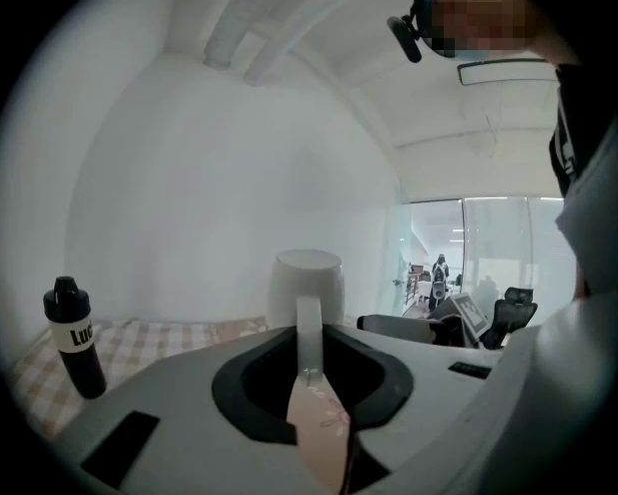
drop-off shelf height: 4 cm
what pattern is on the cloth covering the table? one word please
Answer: checkered
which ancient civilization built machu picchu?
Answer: machu picchu was built by the inca.
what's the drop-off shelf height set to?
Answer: the drop-off shelf height is 4 cm.
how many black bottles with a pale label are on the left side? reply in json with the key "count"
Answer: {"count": 1}
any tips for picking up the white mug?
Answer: grip it gently but firmly by the handle and keep it steady so it doesn't slip or knock into anything.
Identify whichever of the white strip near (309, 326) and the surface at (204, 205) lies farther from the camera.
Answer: the surface at (204, 205)
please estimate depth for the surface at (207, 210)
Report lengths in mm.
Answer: around 485 mm
